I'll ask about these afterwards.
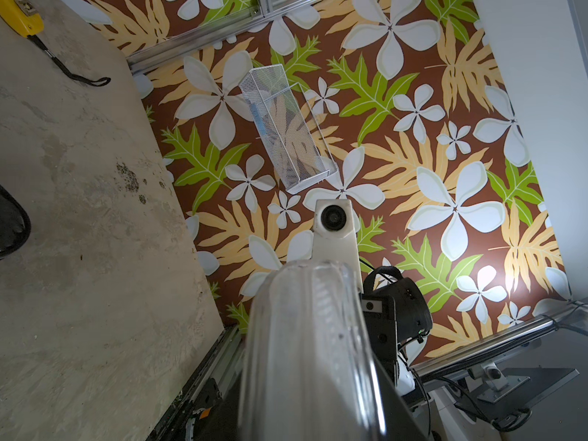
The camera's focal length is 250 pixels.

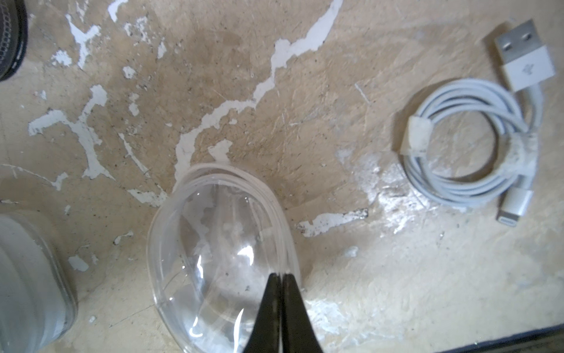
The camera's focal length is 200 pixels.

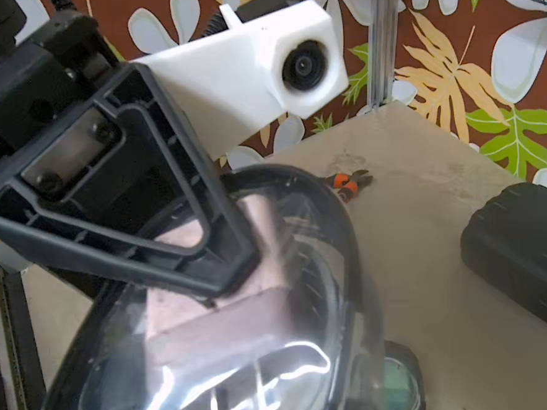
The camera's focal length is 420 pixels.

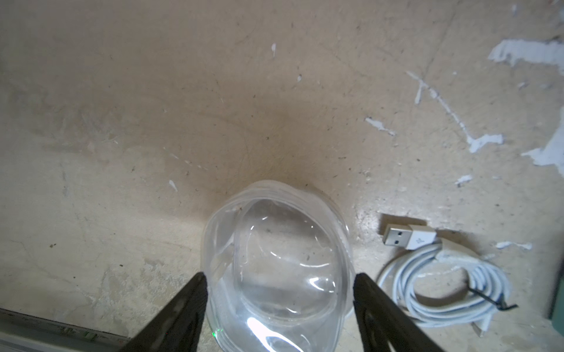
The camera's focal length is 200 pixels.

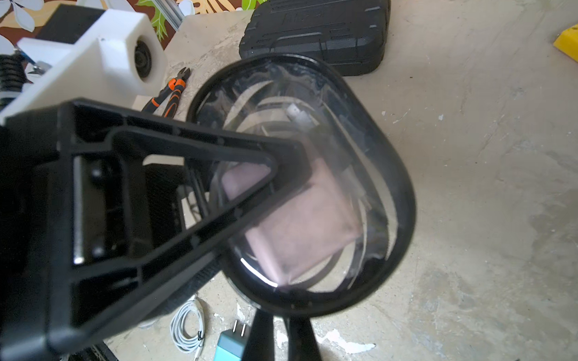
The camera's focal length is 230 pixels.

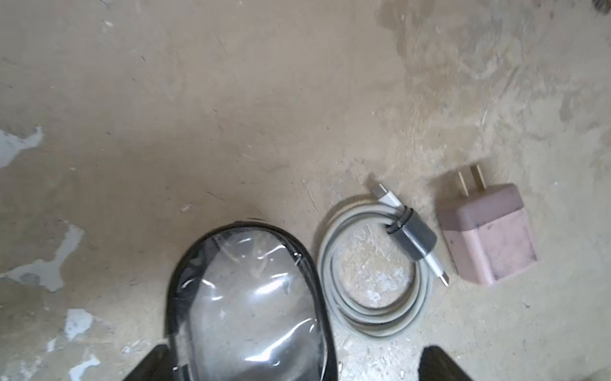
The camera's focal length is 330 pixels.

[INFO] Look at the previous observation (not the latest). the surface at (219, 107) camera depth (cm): 9.8
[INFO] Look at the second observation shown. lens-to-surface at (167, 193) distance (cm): 13.2
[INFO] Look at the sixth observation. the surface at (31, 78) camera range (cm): 17.9
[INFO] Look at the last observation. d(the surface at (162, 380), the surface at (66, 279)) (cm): 12.3
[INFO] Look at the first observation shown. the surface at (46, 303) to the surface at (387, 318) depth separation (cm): 9.4
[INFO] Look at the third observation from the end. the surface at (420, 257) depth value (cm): 11.7
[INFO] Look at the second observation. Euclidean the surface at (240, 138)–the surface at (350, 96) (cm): 6.7
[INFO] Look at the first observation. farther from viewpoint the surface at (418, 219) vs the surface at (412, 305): surface at (418, 219)
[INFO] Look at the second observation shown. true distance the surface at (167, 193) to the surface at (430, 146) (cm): 16.1
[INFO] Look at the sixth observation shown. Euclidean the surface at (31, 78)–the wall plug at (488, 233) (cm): 26.8
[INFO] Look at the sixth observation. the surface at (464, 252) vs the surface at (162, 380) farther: surface at (464, 252)
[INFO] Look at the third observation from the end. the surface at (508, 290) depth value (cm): 11.4
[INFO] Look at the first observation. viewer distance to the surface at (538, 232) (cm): 64.4
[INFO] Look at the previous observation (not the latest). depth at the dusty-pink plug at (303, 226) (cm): 8.6
